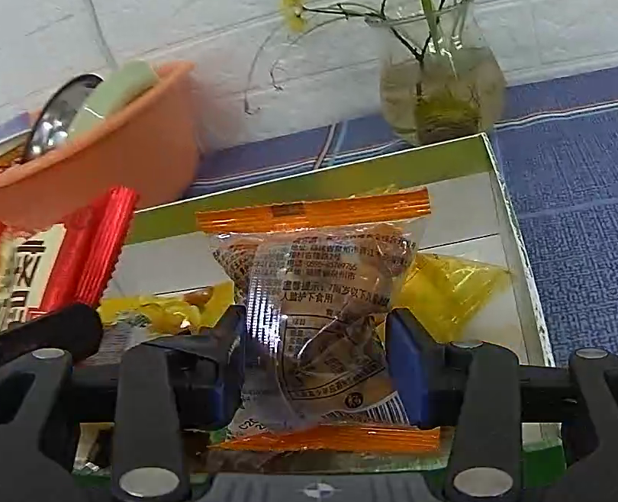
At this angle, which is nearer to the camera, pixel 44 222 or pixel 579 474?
pixel 579 474

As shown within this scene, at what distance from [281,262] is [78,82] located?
0.403 meters

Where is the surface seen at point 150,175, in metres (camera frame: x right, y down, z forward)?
(-0.142, -0.066, 0.492)

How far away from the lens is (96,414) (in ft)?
0.290

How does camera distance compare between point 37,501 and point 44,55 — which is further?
point 44,55

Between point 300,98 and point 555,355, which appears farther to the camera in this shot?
point 300,98

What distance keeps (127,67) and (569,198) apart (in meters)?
0.372

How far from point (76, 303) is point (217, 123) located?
499mm

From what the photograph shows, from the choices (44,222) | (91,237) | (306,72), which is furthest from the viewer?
(306,72)

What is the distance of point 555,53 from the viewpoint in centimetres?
50.7

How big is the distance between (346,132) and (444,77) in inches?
6.11

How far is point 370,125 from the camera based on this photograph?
56.7 centimetres

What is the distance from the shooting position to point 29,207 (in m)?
0.423

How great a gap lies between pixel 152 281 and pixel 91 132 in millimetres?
130

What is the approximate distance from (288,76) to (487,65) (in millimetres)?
237

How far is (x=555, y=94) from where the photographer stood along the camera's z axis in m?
0.490

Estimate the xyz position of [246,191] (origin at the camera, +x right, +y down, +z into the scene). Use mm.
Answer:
(-39, -37, 349)

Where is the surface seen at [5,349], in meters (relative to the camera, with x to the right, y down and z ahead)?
(-0.086, 0.030, 0.144)

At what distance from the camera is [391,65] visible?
0.464m

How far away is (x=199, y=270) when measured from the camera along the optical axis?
1.202ft

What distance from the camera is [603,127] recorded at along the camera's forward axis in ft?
1.337

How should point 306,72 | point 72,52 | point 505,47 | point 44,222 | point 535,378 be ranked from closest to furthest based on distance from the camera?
point 535,378
point 44,222
point 505,47
point 306,72
point 72,52

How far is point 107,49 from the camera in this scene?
61.9cm
